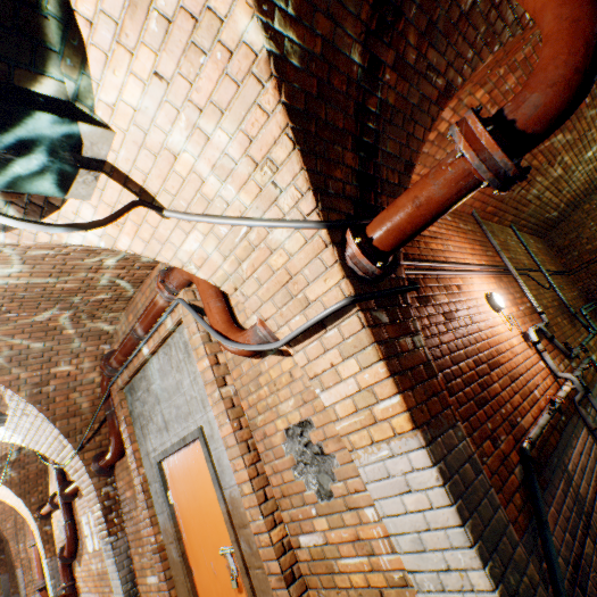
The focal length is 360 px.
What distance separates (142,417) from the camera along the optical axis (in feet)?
14.4

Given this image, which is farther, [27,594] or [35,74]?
[27,594]

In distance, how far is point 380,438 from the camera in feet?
6.32

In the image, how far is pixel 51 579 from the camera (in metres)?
8.09

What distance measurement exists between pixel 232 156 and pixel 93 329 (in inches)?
151

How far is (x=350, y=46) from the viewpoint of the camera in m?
1.96

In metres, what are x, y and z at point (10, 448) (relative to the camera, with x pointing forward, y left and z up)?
(7.76, 6.08, -3.18)

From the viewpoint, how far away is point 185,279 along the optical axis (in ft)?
11.1

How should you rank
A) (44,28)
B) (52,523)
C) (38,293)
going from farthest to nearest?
(52,523)
(38,293)
(44,28)

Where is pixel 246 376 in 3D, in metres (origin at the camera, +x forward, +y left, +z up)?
(3.07, 0.44, -0.66)

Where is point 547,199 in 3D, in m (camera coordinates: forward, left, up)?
(7.45, -5.15, 2.04)

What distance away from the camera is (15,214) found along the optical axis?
8.14 ft

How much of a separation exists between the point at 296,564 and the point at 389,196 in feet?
9.09

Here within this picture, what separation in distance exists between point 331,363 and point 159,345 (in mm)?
2436

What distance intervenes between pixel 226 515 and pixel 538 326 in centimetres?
426

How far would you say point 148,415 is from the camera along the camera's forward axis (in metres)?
4.28

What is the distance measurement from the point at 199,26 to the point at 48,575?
11195mm

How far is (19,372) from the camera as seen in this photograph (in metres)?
4.51

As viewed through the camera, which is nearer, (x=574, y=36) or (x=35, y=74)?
(x=574, y=36)

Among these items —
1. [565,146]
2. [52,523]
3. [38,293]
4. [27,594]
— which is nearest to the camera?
[38,293]

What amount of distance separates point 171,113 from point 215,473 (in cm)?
289

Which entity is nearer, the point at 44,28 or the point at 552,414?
the point at 44,28

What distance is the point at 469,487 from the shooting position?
6.03 feet
